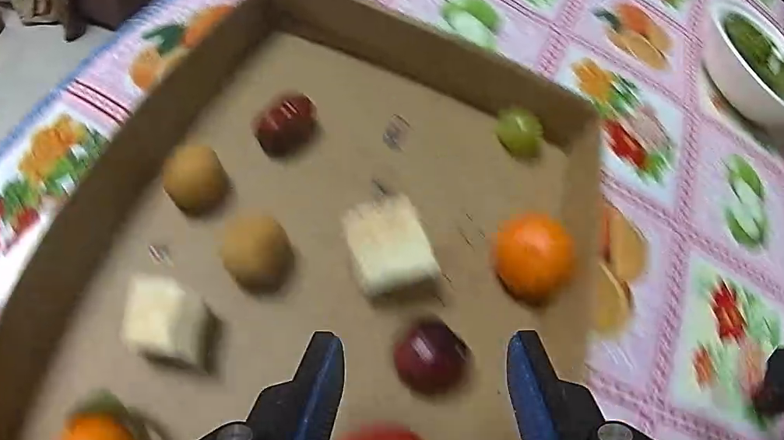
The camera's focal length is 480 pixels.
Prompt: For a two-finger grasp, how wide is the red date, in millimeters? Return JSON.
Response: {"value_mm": 32}

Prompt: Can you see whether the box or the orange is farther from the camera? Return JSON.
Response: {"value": "box"}

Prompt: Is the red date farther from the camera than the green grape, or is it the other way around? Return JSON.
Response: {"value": "green grape"}

